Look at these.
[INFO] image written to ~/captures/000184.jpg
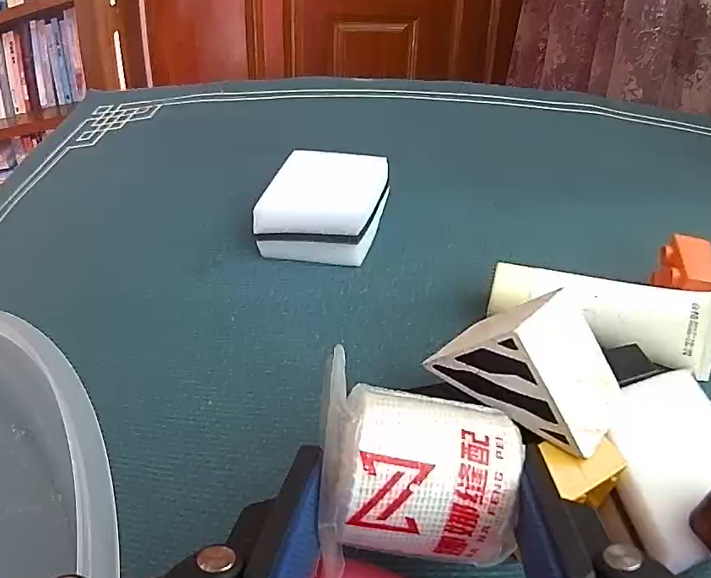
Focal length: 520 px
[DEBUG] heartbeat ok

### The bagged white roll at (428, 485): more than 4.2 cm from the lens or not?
Yes

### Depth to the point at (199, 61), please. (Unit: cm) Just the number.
103.0

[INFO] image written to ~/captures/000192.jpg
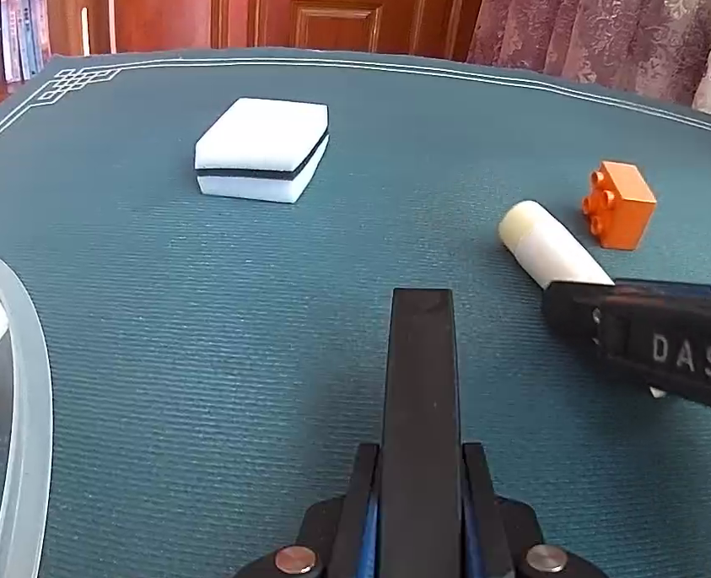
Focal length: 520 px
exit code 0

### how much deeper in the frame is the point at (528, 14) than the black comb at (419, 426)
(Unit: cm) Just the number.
50.3

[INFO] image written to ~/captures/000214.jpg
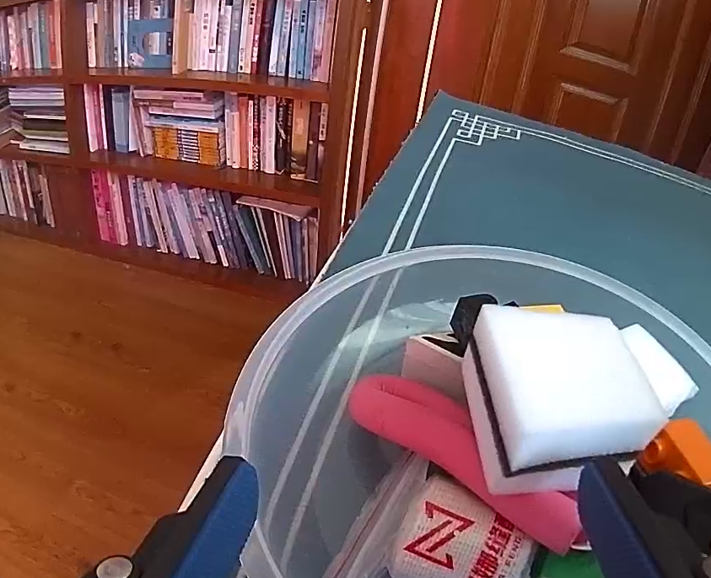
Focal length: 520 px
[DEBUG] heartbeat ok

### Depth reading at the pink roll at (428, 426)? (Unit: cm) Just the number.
16.4

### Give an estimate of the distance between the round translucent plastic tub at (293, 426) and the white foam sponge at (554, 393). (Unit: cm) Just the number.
10.0

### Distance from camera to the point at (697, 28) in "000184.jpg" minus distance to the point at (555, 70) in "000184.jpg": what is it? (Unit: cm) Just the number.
-18.9

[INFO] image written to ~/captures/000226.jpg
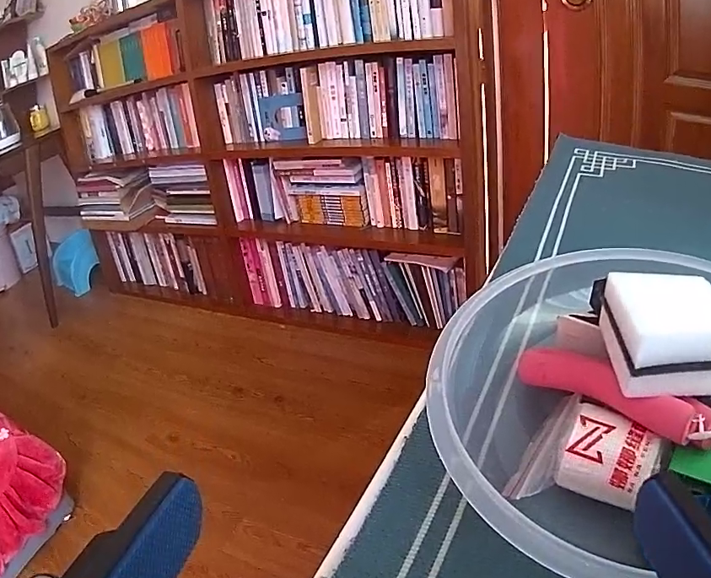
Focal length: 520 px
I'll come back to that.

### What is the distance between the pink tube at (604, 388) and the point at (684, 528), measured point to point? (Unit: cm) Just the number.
12.0

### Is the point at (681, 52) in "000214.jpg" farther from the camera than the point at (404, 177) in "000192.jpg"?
Yes

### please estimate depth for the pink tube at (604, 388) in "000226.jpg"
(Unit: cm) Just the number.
18.8

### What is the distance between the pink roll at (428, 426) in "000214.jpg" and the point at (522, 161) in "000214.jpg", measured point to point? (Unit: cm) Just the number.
34.1

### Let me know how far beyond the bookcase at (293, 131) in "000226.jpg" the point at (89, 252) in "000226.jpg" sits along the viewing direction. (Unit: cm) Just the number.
75.8

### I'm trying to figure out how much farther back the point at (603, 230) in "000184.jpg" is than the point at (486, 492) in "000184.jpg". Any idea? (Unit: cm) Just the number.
15.6

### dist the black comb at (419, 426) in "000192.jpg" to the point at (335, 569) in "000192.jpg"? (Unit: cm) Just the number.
3.8

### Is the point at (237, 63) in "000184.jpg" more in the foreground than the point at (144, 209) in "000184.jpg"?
No

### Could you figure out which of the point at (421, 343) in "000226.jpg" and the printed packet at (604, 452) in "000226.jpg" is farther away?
point at (421, 343) in "000226.jpg"

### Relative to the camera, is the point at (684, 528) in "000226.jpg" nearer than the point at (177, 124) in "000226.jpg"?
Yes

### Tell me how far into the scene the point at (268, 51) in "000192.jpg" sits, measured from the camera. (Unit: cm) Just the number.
42.9

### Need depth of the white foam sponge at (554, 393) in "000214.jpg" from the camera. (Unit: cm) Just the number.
12.4

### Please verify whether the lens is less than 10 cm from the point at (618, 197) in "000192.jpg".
No

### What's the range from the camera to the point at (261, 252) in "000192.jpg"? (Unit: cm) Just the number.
20.8

